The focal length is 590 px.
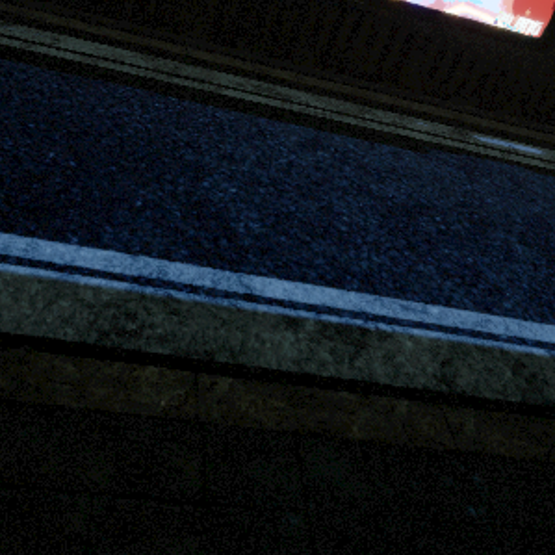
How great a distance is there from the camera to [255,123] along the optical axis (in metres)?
5.29

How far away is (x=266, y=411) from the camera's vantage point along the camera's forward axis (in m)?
2.69

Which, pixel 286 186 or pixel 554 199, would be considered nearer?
pixel 286 186

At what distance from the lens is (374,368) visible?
322 centimetres

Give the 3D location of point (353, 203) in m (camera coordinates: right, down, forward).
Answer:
(0.57, -0.58, 4.62)

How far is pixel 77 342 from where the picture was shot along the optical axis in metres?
2.70

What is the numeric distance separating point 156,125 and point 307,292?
2.08m

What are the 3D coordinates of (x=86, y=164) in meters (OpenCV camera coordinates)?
(-1.30, -0.77, 3.89)

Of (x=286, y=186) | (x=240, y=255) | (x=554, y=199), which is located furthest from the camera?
(x=554, y=199)

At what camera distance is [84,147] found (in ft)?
13.3

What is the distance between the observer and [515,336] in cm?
384

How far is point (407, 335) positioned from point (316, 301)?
21.7 inches

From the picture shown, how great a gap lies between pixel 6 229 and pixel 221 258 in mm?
1223

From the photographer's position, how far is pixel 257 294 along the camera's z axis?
336 cm

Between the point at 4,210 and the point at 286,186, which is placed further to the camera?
the point at 286,186

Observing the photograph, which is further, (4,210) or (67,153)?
(67,153)

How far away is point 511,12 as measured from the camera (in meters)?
6.96

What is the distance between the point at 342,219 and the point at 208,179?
39.9 inches

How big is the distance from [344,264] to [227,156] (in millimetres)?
1386

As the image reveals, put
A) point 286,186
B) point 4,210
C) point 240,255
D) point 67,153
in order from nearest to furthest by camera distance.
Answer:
point 4,210
point 240,255
point 67,153
point 286,186

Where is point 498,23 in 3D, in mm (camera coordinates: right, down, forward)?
(2512, -2943, 7023)

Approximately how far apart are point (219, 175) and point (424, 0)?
394 centimetres

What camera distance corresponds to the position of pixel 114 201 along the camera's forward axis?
364 centimetres
